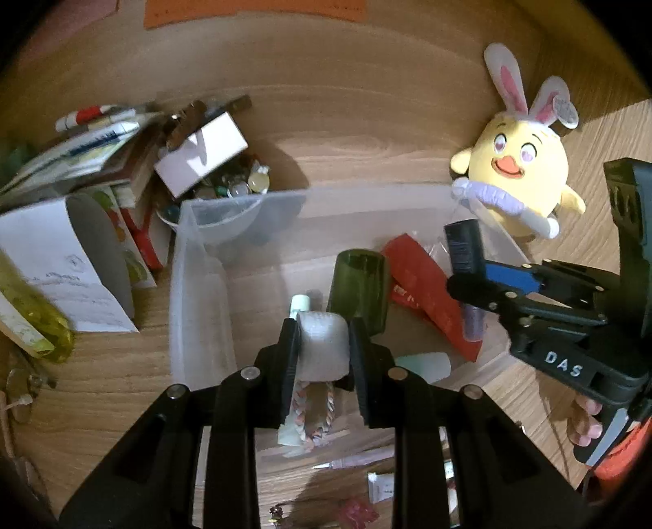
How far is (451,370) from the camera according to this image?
0.568 feet

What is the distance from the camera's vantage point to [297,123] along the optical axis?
23.6cm

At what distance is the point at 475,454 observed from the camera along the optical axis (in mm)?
42

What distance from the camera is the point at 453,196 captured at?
8.68 inches

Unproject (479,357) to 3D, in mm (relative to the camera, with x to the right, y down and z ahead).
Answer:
(138, 84, 183)

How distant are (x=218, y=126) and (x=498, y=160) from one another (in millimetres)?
316

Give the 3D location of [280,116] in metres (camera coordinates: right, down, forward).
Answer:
(-0.046, -0.151, 0.224)

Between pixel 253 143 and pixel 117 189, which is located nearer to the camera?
pixel 117 189

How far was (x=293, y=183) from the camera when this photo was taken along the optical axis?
291mm

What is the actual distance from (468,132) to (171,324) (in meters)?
0.42

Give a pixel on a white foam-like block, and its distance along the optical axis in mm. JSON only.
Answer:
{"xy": [324, 346], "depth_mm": 108}

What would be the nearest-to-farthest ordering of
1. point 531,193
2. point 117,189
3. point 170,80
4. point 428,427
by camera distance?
point 428,427 < point 117,189 < point 170,80 < point 531,193

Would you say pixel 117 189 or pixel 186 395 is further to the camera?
pixel 117 189

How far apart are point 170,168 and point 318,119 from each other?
16.3cm

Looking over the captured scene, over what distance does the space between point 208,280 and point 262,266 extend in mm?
56

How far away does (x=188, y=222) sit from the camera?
0.455ft

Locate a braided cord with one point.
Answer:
(314, 415)

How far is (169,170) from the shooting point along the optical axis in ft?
0.51

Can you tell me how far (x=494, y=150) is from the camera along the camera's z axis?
24.9 centimetres
